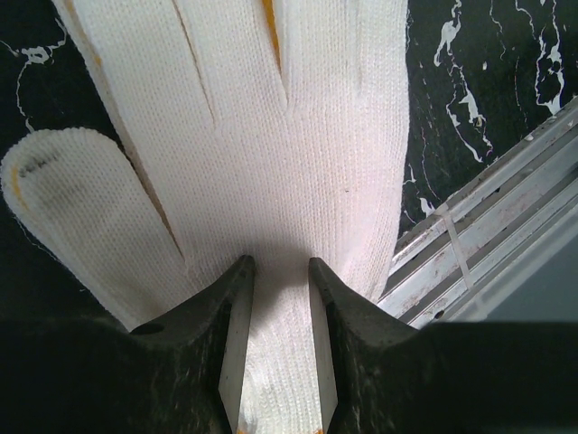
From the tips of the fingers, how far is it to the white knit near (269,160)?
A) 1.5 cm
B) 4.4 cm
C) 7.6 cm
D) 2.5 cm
B)

